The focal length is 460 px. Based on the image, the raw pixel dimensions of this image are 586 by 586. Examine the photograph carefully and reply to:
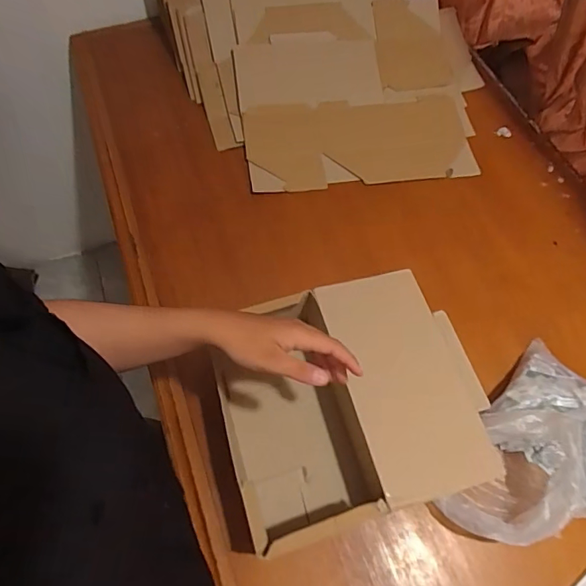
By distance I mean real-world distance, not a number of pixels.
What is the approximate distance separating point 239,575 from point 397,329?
34.2 cm

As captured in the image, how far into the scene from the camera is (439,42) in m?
0.92

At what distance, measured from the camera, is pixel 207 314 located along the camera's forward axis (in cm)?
43.9

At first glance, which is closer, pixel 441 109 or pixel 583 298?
pixel 583 298

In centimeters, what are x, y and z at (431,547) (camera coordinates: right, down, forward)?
(16.3, 29.9, 54.3)

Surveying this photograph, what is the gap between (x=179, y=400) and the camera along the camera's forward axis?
2.033 feet

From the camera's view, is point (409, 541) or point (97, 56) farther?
point (97, 56)

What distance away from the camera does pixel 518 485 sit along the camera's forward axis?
573 mm

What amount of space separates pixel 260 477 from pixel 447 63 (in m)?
0.82

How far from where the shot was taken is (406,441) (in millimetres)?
514

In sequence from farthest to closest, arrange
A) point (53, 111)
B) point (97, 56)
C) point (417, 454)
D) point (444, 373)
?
point (53, 111)
point (97, 56)
point (444, 373)
point (417, 454)

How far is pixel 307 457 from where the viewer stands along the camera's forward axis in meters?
0.59

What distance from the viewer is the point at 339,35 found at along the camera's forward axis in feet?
2.92

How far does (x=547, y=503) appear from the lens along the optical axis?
0.49m

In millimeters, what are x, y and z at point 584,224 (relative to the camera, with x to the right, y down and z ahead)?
(483, -114, 768)

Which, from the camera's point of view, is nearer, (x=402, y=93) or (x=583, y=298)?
(x=583, y=298)

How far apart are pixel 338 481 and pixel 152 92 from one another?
2.660 ft

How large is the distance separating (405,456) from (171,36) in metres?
0.90

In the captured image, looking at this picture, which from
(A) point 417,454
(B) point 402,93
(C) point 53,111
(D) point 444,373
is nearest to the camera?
(A) point 417,454

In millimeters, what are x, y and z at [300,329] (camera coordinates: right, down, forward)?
(7, 34, 433)

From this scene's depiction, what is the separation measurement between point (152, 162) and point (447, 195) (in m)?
0.55

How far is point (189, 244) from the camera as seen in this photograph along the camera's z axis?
795mm

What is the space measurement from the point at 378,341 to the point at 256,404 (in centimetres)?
18.4
